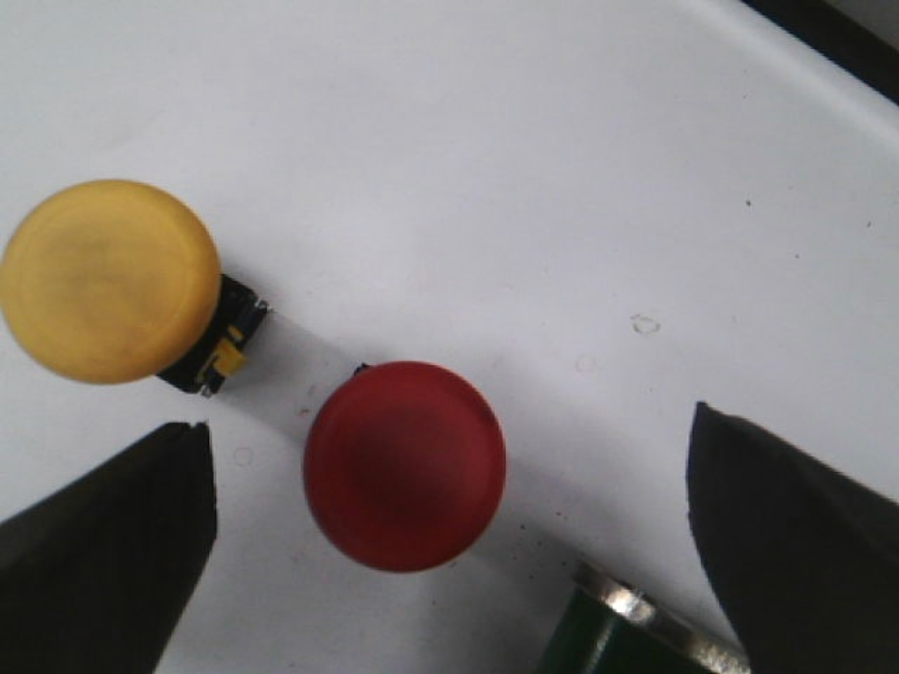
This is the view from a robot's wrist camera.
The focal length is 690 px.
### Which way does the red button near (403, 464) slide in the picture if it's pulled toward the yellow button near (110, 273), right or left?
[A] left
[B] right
A

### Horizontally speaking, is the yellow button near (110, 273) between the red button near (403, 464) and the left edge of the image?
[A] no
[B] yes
B

